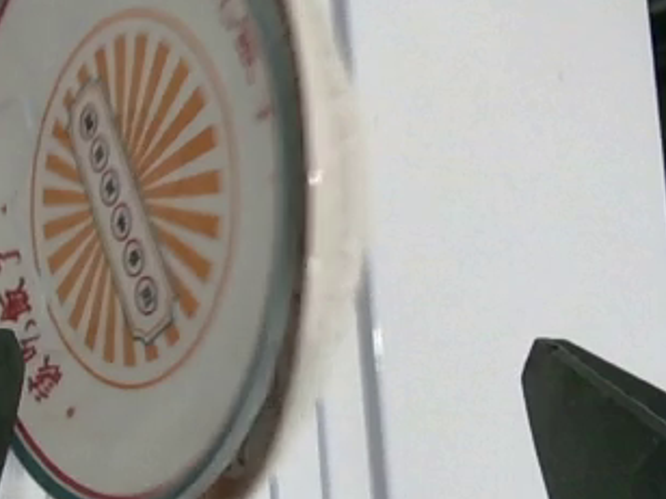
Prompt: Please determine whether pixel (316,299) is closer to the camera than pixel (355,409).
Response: yes

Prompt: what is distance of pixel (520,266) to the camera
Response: Around 0.524 m.

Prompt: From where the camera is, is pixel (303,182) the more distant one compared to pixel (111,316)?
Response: no

